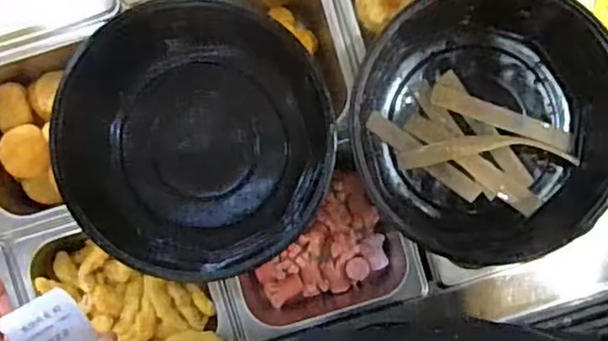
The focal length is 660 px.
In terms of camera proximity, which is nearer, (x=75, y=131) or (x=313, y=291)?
(x=75, y=131)

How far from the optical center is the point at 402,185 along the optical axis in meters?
0.587

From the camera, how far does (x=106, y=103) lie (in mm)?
571

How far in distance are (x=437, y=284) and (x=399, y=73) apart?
193mm

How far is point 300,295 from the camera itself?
0.636m

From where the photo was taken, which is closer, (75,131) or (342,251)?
(75,131)

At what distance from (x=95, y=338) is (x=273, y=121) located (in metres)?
0.241

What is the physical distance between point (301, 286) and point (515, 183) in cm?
22.1

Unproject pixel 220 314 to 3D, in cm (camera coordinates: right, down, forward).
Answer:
(-7.6, 13.1, 58.3)

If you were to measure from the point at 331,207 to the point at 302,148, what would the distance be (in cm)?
7.4

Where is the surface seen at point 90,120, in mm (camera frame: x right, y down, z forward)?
(-180, -41, 560)

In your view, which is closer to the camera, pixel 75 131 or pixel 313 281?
pixel 75 131

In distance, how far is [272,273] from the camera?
25.00 inches

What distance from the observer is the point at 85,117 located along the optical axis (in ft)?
1.821

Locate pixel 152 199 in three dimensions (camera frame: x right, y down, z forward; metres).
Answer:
(-0.135, 0.027, 0.585)

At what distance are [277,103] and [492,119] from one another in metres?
0.192

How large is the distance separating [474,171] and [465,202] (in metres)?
0.028

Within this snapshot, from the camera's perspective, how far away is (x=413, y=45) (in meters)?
0.581

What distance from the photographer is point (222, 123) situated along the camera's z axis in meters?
0.599

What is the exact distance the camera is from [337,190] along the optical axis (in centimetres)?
63.4

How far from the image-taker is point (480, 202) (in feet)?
1.939
